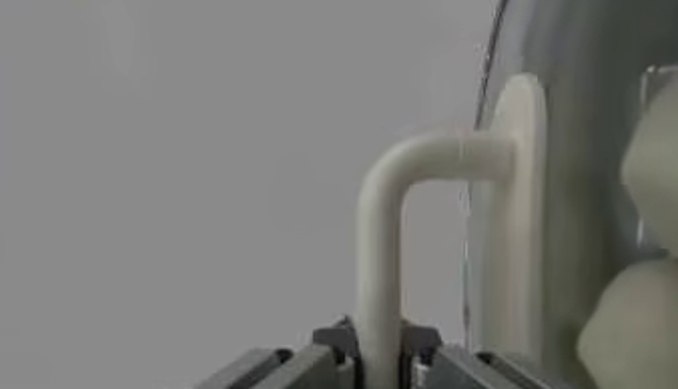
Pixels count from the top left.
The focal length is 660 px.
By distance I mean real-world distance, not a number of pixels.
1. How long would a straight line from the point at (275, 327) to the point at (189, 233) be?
10.1 cm
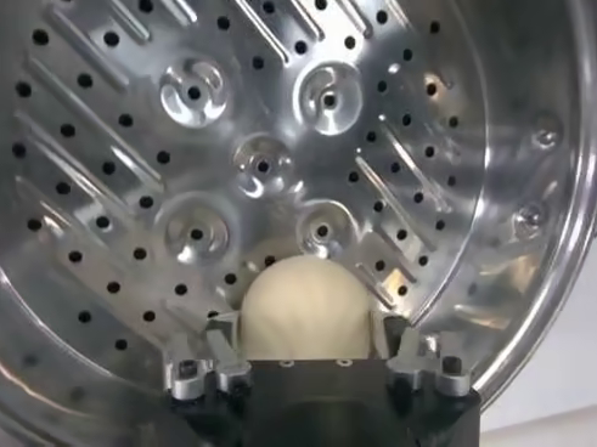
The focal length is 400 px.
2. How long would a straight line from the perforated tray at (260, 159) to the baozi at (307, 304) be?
8.1 cm
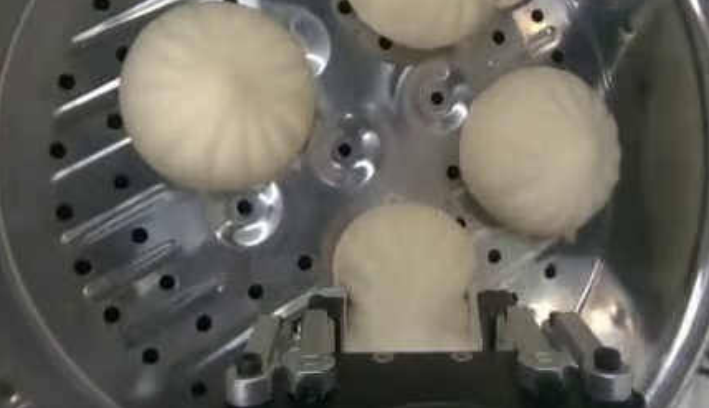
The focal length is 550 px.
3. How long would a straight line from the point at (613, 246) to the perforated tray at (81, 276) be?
22.4 cm
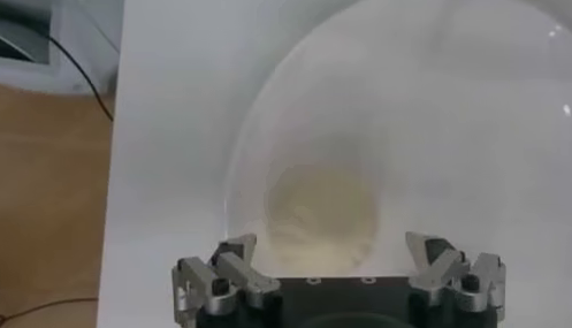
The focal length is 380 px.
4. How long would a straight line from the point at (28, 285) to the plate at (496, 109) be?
119.8 cm
